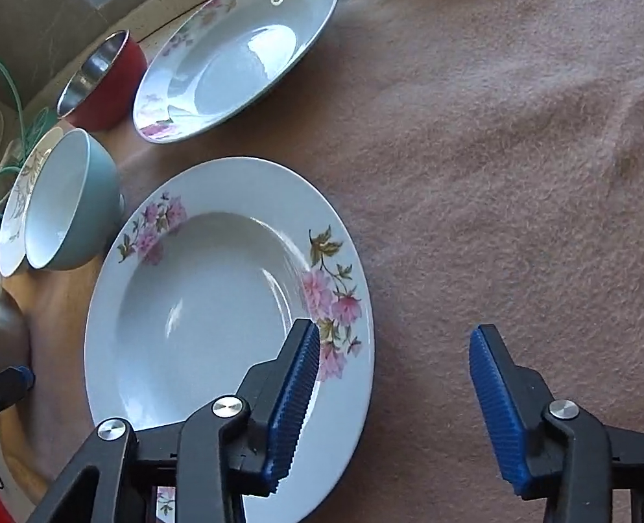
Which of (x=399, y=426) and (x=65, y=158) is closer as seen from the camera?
(x=399, y=426)

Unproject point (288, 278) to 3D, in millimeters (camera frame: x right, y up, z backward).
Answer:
(-16, -8, -193)

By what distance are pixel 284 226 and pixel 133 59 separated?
0.882ft

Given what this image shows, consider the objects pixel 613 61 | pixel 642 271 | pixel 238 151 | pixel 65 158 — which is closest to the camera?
pixel 642 271

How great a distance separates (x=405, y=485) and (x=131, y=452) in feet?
0.41

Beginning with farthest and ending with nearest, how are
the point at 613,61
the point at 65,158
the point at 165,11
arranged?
the point at 165,11, the point at 65,158, the point at 613,61

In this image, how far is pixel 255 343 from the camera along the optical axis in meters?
0.20

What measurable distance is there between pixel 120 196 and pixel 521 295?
299 mm

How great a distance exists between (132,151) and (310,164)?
192 millimetres

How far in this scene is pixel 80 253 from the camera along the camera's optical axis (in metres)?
0.25

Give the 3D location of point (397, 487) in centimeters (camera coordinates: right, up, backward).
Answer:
(2.9, -10.1, -15.5)

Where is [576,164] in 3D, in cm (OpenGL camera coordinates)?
(11.6, 4.4, -15.3)

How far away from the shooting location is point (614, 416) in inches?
4.79

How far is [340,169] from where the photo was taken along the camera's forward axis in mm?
210

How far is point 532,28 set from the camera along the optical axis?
18.0cm

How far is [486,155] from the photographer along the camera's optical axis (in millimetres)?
175

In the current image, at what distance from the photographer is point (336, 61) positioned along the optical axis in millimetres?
235

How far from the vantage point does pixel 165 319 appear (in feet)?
0.76

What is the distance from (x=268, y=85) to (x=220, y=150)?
0.07 m

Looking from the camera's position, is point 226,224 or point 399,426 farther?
point 226,224

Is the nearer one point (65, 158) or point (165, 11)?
point (65, 158)

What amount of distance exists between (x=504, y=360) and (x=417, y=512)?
102 mm

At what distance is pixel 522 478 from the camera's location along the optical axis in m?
0.06
